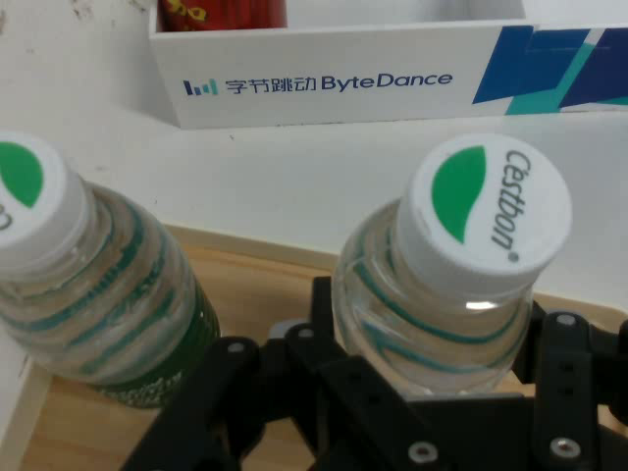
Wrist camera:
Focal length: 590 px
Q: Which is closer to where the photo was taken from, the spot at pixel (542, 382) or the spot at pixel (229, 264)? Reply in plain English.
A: Looking at the spot at pixel (542, 382) and the spot at pixel (229, 264), what sits nearer the lens is the spot at pixel (542, 382).
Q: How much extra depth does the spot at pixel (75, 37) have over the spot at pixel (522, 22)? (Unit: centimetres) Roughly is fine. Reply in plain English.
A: Seen from the camera, the spot at pixel (75, 37) lies further off than the spot at pixel (522, 22) by about 9 cm.
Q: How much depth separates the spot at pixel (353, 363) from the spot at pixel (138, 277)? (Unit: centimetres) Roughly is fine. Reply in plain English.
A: The spot at pixel (138, 277) sits deeper in the scene than the spot at pixel (353, 363), by 5 cm.
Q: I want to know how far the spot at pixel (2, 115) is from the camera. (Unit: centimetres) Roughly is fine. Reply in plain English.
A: From where the picture was taken, the spot at pixel (2, 115) is about 37 cm away.
